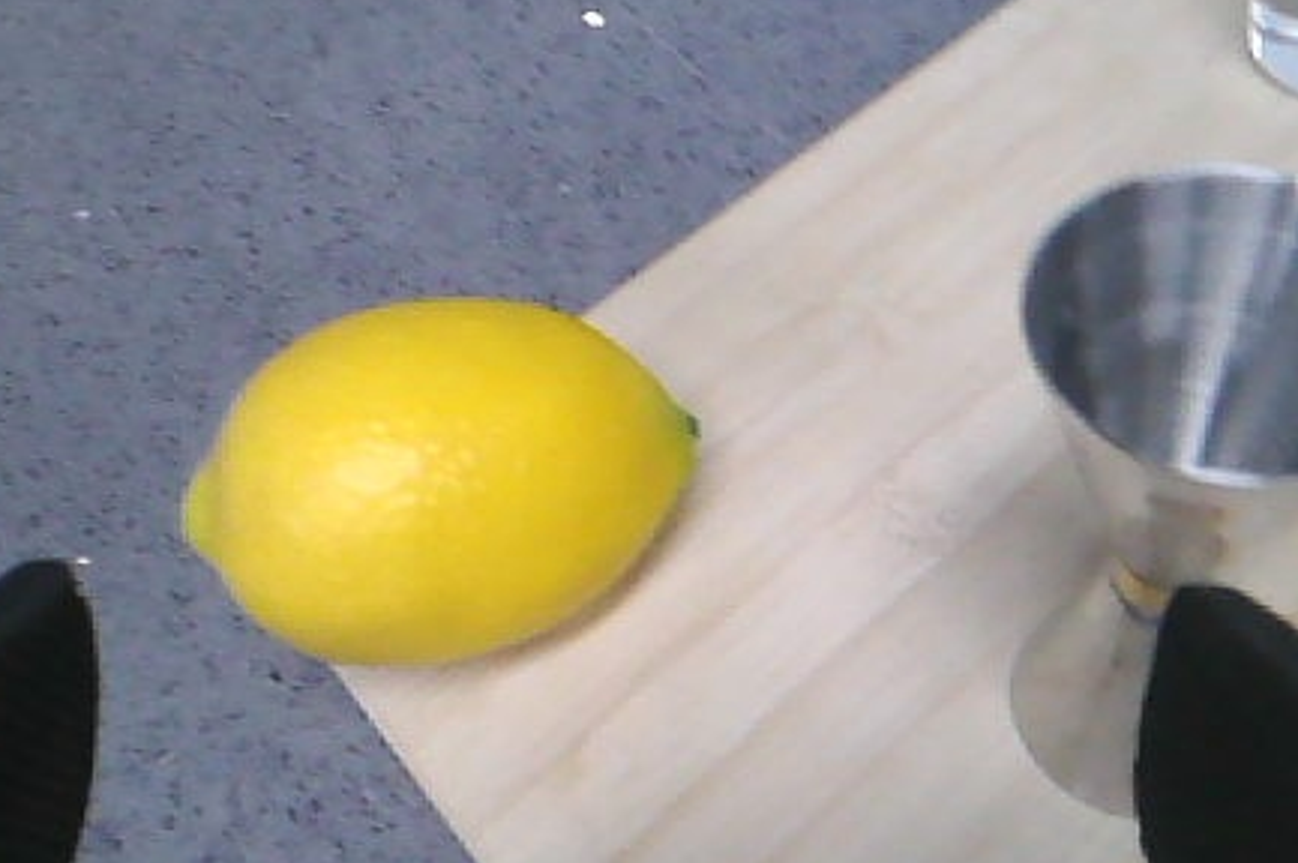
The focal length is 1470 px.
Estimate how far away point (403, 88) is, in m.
0.42
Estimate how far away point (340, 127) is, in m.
0.42
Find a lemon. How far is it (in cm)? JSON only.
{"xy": [439, 474], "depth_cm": 24.5}
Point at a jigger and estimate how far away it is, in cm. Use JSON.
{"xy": [1239, 334], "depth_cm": 19.0}
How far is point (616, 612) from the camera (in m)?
0.29
